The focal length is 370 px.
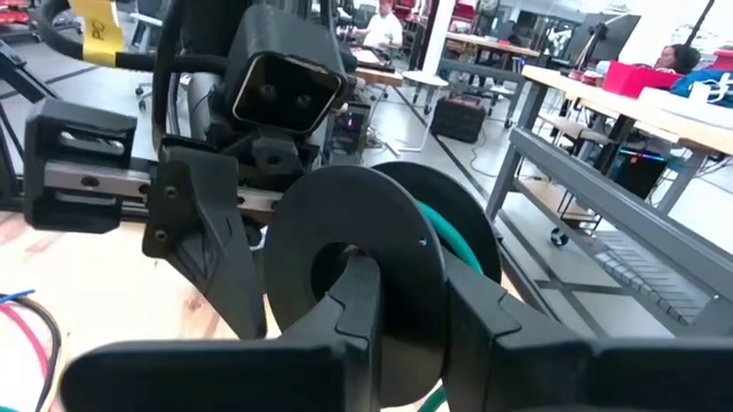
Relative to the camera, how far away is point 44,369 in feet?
1.052

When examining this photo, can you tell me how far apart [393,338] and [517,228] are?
265.3 centimetres

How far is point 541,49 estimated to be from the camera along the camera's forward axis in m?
4.750

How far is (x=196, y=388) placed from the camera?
35 mm

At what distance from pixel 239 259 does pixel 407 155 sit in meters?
3.328

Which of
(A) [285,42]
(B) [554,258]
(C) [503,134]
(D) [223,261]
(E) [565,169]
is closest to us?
(D) [223,261]

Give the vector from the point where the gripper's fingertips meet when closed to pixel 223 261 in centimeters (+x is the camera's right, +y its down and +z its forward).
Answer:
(-6.4, 0.4, 3.0)

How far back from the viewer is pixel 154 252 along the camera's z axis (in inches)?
6.47

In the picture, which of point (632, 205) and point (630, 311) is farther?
point (630, 311)

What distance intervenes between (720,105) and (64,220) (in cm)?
148.7

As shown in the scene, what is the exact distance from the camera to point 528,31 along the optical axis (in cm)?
479.6

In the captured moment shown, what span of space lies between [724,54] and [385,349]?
183.6cm

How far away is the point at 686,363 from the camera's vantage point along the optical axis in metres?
0.034

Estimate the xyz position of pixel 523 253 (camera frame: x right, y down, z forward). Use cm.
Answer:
(96.7, 30.9, 224.7)

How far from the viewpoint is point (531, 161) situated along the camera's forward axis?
1788 millimetres

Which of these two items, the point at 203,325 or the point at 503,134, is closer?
the point at 203,325

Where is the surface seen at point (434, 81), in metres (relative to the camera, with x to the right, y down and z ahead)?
(0.589, -1.030, 3.140)

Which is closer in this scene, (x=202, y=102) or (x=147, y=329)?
(x=202, y=102)

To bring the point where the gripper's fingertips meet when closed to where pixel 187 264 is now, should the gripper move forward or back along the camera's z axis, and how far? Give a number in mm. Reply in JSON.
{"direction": "forward", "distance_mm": 51}

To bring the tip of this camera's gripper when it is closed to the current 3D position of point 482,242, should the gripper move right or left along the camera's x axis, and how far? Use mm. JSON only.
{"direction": "right", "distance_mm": 26}

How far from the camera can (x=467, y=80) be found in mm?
5032

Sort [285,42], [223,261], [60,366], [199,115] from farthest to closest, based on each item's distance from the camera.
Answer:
[60,366]
[199,115]
[285,42]
[223,261]

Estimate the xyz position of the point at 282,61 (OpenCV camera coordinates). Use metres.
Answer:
(-0.036, -0.062, 0.161)

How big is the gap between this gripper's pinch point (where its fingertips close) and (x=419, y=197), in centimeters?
2.5

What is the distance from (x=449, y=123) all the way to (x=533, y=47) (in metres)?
1.831

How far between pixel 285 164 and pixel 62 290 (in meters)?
0.374

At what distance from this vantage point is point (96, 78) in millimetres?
3437
